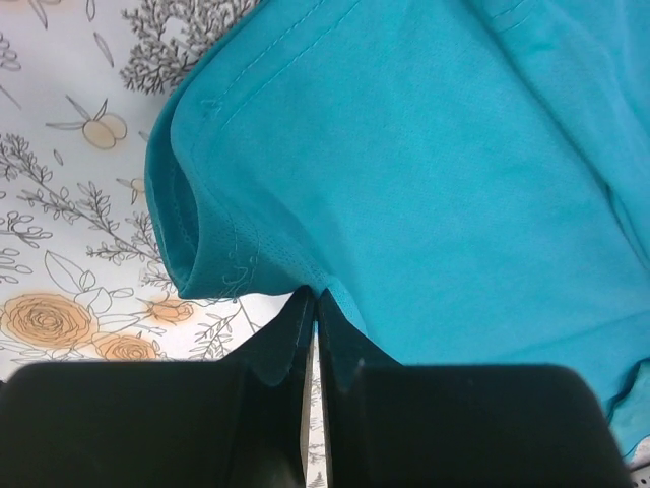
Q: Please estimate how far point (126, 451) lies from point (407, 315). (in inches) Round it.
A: ~8 in
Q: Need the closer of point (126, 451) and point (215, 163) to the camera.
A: Point (126, 451)
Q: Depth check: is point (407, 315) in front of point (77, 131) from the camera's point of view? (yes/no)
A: No
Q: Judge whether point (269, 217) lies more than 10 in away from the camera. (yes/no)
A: No
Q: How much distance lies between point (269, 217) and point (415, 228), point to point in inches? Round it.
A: ~3 in
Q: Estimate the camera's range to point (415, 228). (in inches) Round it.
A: ~7 in
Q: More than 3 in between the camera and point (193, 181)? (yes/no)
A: Yes
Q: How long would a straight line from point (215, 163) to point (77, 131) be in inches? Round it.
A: ~2 in
